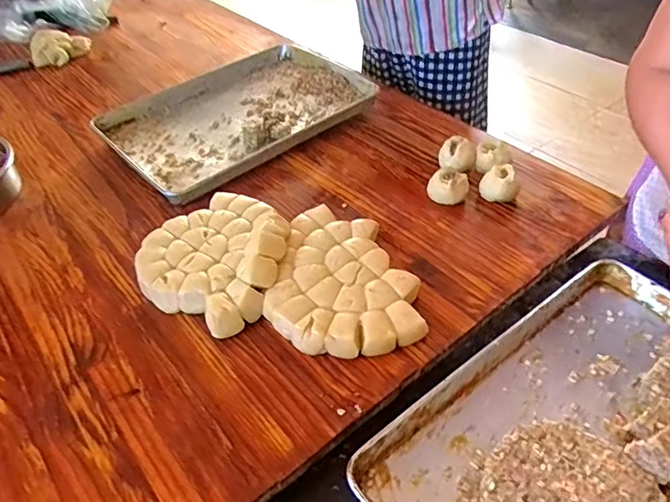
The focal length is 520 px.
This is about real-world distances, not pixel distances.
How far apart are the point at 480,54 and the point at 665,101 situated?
0.725 m

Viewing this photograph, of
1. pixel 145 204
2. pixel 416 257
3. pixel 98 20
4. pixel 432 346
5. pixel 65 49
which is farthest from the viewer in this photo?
pixel 98 20

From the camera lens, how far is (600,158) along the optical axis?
2.381m

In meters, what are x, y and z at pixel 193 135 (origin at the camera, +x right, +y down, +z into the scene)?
(-0.349, -0.285, 1.278)

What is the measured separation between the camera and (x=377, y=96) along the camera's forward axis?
4.319 ft

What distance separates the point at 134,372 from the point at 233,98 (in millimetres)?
852

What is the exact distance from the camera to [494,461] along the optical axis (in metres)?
0.646

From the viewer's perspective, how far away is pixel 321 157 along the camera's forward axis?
1.180 metres

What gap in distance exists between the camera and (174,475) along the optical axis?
0.656 meters

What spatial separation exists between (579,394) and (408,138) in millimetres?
685

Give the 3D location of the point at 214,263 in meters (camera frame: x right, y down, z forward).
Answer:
(-0.205, 0.021, 0.880)

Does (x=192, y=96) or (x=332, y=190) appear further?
(x=192, y=96)

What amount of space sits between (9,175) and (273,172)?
0.527 meters

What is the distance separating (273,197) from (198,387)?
48.0cm

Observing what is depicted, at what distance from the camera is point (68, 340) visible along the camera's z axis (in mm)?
837

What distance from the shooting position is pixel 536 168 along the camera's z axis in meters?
1.085

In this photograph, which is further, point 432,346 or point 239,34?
point 239,34

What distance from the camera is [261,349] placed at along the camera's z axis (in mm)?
794

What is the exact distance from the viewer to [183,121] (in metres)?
1.362

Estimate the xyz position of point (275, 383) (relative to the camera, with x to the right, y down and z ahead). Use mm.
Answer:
(-86, 192, 747)

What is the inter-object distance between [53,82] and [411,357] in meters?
1.334

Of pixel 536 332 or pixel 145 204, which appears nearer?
pixel 536 332

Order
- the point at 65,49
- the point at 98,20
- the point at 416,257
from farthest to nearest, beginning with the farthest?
the point at 98,20, the point at 65,49, the point at 416,257
